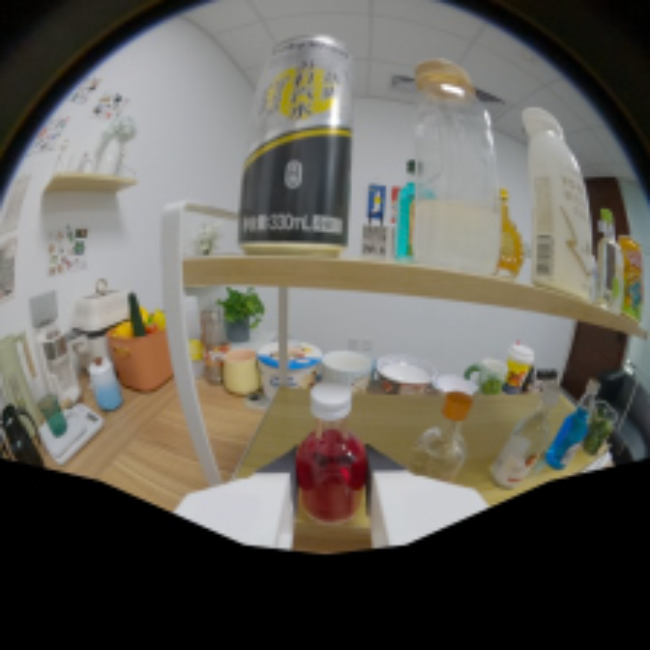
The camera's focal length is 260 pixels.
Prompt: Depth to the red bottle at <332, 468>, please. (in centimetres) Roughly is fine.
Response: about 10 centimetres

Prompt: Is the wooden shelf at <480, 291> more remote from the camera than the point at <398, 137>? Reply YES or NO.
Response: NO

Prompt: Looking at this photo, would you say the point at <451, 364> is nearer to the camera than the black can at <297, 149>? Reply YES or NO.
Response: NO

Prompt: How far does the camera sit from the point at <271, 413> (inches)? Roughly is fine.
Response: about 10 inches

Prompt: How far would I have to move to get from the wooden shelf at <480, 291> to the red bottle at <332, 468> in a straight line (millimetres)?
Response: about 98 millimetres

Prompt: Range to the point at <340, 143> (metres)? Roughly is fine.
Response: about 0.09 metres

